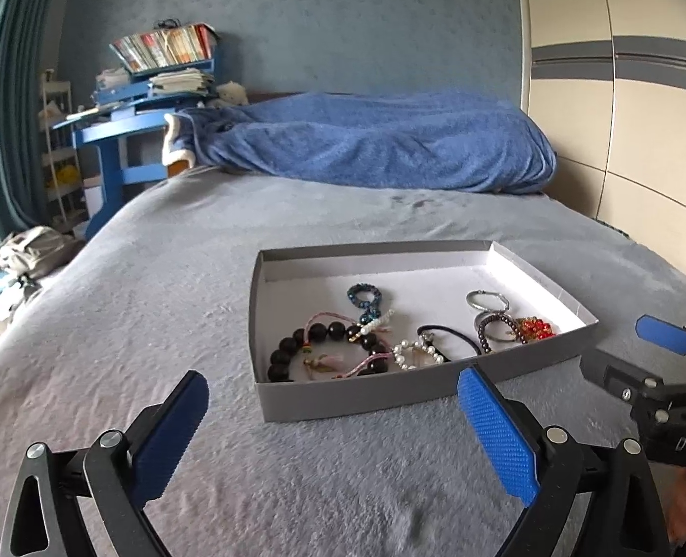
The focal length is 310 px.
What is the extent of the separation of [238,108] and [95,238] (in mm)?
982

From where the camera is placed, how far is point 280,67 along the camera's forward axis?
143.4 centimetres

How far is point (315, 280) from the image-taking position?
335 millimetres

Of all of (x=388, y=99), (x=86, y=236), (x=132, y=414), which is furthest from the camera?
(x=86, y=236)

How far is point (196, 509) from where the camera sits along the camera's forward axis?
0.372 feet

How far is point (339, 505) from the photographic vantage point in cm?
12.7

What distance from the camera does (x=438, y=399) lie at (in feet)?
0.639

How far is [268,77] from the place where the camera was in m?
1.450

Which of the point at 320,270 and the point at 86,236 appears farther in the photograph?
the point at 86,236

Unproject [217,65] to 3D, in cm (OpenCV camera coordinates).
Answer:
(-66.1, -115.0, 128.9)

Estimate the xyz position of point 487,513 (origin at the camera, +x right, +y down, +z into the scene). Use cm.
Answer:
(7.7, 12.3, 11.7)

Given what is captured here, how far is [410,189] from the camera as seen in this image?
93.9 centimetres

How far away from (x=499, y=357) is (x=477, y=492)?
9.1 cm

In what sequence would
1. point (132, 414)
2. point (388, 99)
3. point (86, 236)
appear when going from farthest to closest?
point (86, 236), point (388, 99), point (132, 414)

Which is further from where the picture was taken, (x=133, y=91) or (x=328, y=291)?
(x=133, y=91)

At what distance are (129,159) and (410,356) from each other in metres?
2.073

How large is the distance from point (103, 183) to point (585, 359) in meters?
2.002

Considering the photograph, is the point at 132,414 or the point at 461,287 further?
the point at 461,287

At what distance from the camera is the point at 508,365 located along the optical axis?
0.194 m

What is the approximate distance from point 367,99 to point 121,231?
3.507ft

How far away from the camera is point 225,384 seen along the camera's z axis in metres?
0.198

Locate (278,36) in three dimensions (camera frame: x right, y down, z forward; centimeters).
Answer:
(-35.1, -136.5, 133.9)

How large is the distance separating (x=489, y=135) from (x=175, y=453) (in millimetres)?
1164
